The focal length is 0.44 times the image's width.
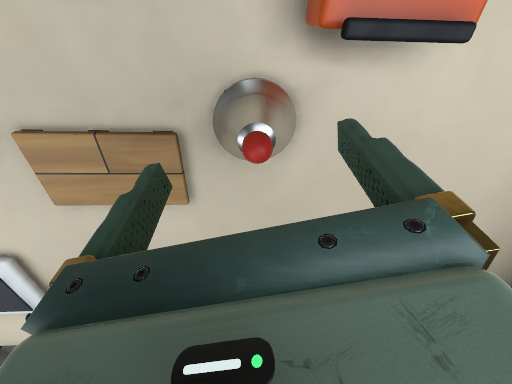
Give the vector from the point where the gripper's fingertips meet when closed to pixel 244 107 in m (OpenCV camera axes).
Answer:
(-0.007, -0.066, 0.098)

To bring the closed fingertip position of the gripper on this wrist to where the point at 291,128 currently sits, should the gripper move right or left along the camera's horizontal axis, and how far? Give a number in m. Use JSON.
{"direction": "right", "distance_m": 0.047}

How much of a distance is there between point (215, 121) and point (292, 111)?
0.295ft

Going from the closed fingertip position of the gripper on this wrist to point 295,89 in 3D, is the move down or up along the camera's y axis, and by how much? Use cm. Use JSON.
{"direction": "up", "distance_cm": 9.4}

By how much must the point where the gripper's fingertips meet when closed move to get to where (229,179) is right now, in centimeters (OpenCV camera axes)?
(-3.3, 0.5, 18.9)

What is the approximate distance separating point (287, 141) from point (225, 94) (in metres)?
0.092

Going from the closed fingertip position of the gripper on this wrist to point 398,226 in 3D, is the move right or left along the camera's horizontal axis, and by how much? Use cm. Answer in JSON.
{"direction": "right", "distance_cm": 3.9}

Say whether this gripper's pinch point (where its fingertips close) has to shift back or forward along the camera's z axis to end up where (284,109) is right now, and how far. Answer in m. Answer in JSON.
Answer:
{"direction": "forward", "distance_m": 0.116}

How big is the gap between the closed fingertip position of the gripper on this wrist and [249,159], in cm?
7.8

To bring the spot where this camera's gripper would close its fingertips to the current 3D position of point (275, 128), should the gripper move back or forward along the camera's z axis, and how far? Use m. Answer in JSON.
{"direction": "forward", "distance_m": 0.096}

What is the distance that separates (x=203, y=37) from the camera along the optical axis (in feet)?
0.780

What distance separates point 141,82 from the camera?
0.852 ft

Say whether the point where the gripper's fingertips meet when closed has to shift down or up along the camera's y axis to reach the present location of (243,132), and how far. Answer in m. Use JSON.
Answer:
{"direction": "up", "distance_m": 0.037}

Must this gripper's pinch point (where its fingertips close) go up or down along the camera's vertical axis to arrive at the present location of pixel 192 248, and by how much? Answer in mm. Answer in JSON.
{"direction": "down", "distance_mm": 39}

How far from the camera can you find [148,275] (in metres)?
0.064

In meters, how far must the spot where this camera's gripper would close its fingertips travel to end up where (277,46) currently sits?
0.160

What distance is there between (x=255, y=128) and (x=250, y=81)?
5.9cm

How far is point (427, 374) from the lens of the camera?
0.118 ft

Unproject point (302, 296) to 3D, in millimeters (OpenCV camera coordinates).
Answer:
(10, 22, 50)

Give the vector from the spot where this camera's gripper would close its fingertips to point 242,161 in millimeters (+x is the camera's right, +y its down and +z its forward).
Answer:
(-14, -19, 172)
